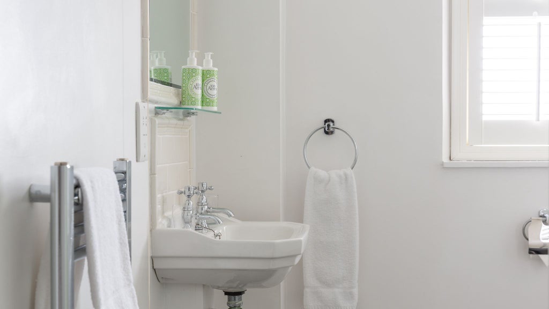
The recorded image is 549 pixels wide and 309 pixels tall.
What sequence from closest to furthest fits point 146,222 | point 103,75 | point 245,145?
point 103,75 → point 146,222 → point 245,145

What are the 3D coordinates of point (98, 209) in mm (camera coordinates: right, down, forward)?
(-258, 81, 753)

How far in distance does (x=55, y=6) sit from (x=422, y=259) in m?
1.86

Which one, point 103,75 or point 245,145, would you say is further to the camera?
point 245,145

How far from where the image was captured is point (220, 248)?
1493 millimetres

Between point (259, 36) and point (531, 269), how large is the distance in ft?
4.96

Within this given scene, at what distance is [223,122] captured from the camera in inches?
81.8

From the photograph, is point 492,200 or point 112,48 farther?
point 492,200

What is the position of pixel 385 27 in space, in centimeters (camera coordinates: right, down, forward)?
(48, -55, 221)

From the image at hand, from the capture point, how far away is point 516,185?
2.19 meters

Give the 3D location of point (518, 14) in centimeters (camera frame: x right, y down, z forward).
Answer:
(107, -61, 224)

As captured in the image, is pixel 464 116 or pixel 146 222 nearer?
pixel 146 222

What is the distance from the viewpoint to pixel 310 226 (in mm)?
2100

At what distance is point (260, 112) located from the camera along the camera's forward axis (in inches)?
81.1

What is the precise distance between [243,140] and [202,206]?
15.8 inches

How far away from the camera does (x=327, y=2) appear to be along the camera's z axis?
222cm

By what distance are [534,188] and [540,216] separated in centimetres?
12

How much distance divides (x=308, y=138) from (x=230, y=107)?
36cm

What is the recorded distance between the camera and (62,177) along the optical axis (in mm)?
663

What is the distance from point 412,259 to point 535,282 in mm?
522

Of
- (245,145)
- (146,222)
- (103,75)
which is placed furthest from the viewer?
(245,145)

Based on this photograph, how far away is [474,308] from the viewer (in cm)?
221

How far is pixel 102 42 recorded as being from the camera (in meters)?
1.00
